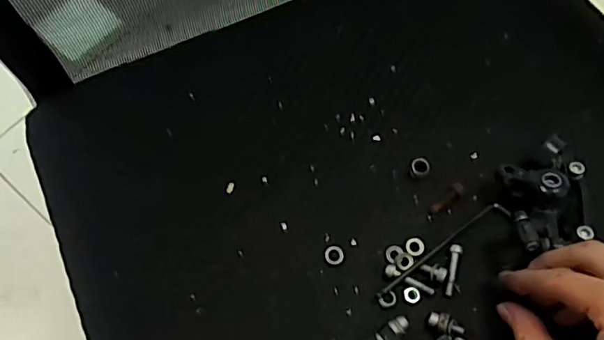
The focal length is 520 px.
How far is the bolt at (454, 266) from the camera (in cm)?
33.8
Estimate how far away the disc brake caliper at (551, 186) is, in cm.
34.1
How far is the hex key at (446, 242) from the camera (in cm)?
34.2
